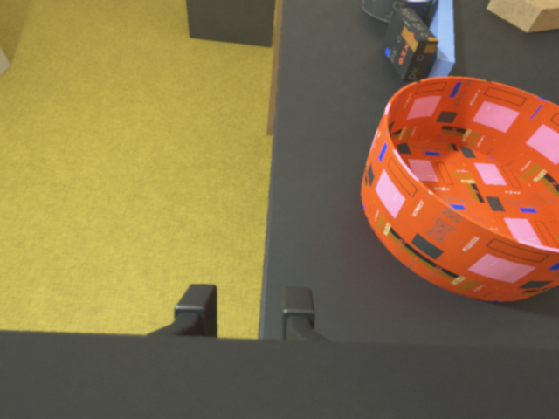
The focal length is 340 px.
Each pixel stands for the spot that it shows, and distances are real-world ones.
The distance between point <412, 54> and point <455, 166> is 12.8 cm.
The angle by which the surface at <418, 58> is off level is 90 deg.
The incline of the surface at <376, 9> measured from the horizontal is 90 deg.
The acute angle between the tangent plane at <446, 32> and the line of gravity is 90 deg.
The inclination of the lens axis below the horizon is 51 deg.
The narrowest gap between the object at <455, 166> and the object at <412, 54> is 9.2 cm.
